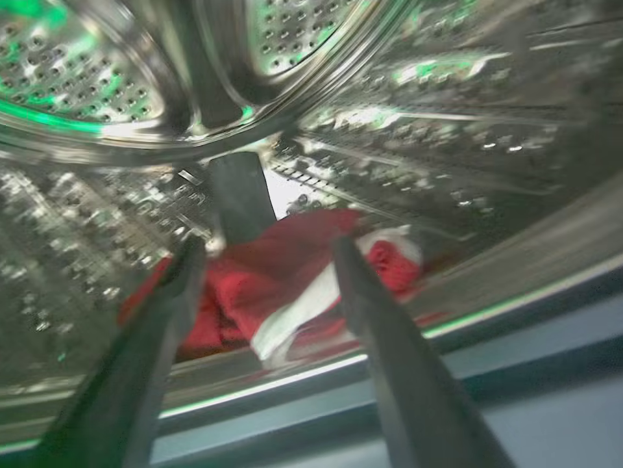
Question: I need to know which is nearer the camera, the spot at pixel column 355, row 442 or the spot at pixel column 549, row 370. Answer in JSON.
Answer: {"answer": "spot at pixel column 549, row 370"}

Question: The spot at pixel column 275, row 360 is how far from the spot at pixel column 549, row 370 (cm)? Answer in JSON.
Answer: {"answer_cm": 12}

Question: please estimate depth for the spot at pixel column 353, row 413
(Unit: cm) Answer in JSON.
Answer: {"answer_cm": 16}

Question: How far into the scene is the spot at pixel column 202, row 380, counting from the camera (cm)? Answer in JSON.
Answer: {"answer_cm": 17}

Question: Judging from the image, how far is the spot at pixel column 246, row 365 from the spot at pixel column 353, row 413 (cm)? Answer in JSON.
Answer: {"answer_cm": 6}

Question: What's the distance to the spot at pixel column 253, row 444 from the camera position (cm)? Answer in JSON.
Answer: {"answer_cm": 17}

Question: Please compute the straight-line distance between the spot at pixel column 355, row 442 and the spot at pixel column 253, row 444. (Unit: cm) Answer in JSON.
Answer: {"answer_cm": 5}

